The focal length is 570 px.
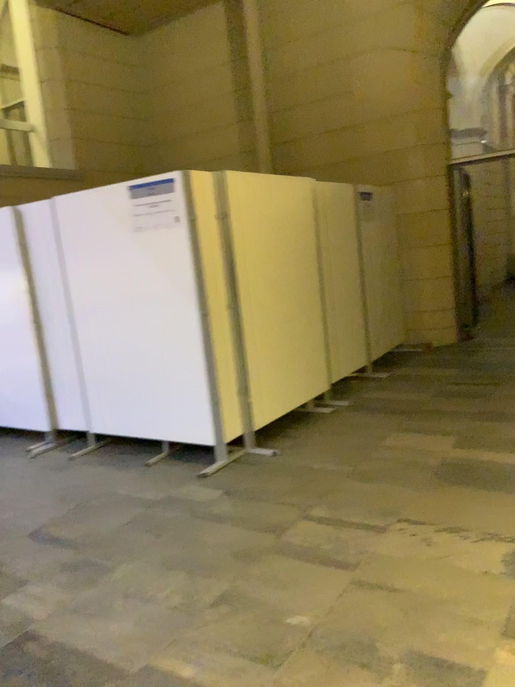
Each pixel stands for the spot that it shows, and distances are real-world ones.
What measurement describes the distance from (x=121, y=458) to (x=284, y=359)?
144cm

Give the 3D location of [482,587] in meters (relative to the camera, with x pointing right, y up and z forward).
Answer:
(0.87, -0.97, 2.19)

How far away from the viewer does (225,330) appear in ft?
12.9

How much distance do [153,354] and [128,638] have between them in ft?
6.73

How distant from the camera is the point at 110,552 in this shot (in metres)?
2.79

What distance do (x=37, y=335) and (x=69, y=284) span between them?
23.6 inches

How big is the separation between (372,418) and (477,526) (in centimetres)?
181

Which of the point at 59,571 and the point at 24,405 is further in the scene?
the point at 24,405

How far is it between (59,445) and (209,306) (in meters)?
1.77

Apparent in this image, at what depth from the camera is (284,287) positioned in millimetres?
4512

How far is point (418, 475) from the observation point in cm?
329

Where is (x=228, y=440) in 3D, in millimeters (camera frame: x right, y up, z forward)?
(-196, -721, 3961)

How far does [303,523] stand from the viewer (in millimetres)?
2869

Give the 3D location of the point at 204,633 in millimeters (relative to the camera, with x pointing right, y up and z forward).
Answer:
(-193, -1096, 2111)

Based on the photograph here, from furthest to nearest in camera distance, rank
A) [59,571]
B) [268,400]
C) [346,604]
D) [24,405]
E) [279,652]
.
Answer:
1. [24,405]
2. [268,400]
3. [59,571]
4. [346,604]
5. [279,652]

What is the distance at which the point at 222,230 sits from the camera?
390 cm

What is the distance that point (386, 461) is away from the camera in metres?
3.54

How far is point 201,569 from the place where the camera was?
2547 millimetres

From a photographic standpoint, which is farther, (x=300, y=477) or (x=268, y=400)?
(x=268, y=400)

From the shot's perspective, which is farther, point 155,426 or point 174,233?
point 155,426

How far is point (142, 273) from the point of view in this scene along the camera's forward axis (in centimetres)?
381

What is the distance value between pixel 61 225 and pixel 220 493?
224cm

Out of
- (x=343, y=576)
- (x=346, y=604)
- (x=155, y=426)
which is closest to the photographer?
(x=346, y=604)
